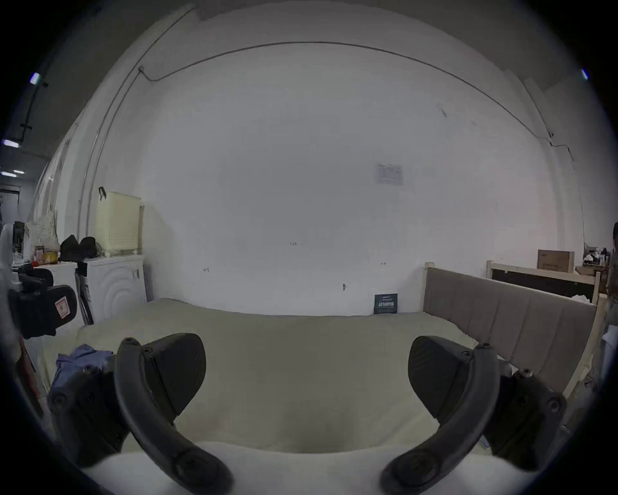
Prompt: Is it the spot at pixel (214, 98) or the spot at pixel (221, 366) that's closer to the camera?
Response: The spot at pixel (221, 366).

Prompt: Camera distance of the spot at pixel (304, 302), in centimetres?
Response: 117.4 cm.

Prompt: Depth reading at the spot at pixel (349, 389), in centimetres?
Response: 45.7 cm.

